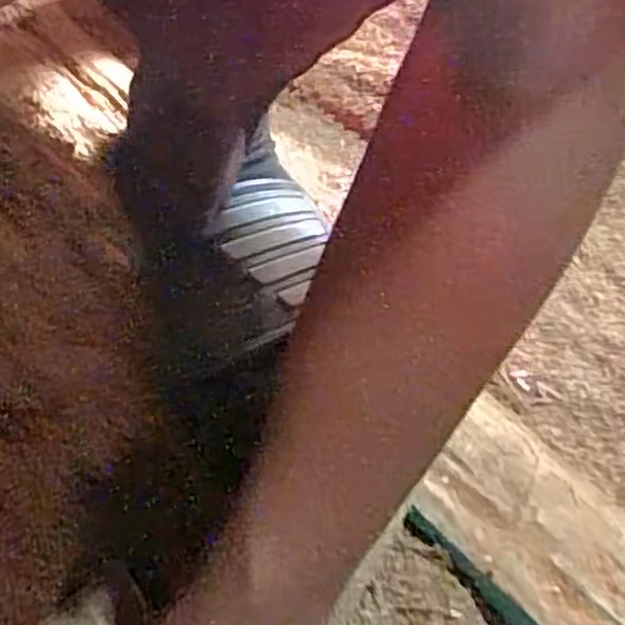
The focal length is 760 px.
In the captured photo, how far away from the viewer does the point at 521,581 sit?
1.409 feet

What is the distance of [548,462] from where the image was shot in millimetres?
473

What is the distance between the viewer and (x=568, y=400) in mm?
521

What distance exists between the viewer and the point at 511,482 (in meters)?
0.45

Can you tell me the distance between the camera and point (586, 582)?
1.440ft

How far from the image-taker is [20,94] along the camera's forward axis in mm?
452

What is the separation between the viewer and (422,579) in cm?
42.9

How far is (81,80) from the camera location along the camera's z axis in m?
0.48
